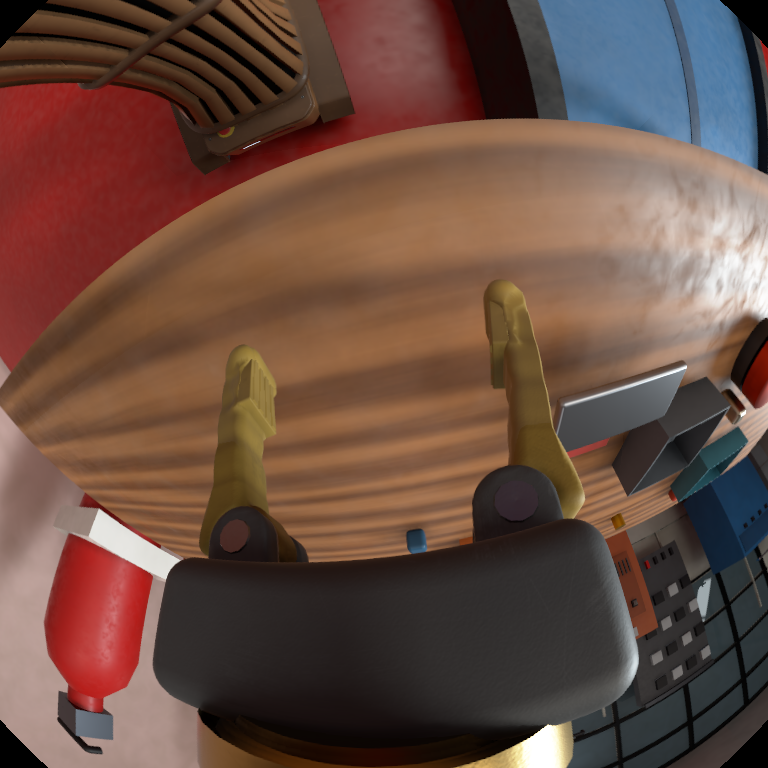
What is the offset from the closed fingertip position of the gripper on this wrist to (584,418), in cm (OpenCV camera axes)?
(12.9, 4.2, 2.6)

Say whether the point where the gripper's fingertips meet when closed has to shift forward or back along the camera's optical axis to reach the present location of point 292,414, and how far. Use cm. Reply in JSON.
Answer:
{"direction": "forward", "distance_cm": 8.0}

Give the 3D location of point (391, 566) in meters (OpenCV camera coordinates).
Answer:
(0.001, 0.028, 0.041)

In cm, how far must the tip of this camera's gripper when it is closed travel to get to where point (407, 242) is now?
5.2

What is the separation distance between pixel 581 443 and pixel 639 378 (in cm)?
6.0

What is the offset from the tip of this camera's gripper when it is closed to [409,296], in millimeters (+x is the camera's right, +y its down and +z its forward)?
(20, -25, 26)

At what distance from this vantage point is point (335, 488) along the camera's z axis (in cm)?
28.4

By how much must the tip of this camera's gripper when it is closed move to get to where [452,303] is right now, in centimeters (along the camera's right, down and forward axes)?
(4.4, -2.3, 2.9)

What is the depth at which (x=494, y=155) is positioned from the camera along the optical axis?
4.32 inches

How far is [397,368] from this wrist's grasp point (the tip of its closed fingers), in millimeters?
60

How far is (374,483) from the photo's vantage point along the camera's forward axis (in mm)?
281

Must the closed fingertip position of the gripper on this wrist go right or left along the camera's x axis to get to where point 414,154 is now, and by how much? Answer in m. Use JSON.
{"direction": "right", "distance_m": 0.020}

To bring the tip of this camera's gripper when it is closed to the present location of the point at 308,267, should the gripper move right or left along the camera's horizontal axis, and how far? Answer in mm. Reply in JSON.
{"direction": "left", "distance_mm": 32}

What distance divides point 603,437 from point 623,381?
0.050m

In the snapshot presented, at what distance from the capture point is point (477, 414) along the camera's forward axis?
8.83 inches

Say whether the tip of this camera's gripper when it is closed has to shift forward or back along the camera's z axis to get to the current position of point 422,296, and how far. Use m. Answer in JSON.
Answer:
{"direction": "forward", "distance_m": 0.026}

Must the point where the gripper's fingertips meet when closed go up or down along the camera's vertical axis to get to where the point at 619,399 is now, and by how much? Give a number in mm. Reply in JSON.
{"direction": "down", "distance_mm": 31}

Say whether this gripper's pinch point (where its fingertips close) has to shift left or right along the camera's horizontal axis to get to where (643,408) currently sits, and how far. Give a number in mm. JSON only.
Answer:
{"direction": "right", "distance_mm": 187}

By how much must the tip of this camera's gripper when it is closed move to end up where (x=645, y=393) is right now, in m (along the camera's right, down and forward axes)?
(0.178, 0.028, 0.017)

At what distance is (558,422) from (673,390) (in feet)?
0.351
